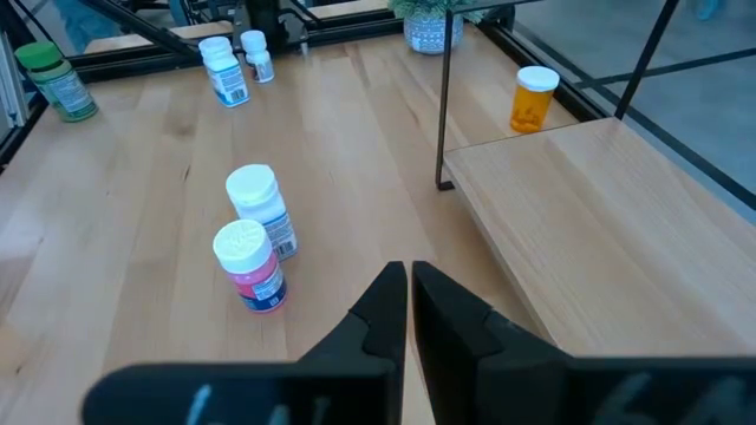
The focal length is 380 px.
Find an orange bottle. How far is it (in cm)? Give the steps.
Pixel: (536, 77)
Edges: (515, 96), (550, 102)
Size in pixels = sqrt((550 - 515)^2 + (102 - 96)^2) = 36 px
Physical size: about 3.9 cm
Depth = focal length * physical size / size in pixels = 380 * 3.9 / 36 = 41.2 cm
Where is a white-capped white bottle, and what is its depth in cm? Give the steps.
Pixel: (221, 63)
Edges: (210, 76), (238, 65)
Size in pixels = sqrt((238 - 210)^2 + (76 - 65)^2) = 30 px
Physical size: about 4.1 cm
Depth = focal length * physical size / size in pixels = 380 * 4.1 / 30 = 51.9 cm
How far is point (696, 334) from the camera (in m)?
0.24
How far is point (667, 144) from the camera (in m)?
1.72
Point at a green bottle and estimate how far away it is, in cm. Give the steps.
Pixel: (53, 76)
Edges: (42, 91), (72, 69)
Size in pixels = sqrt((72 - 42)^2 + (91 - 69)^2) = 37 px
Physical size: about 4.8 cm
Depth = focal length * physical size / size in pixels = 380 * 4.8 / 37 = 49.3 cm
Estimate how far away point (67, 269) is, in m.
0.36
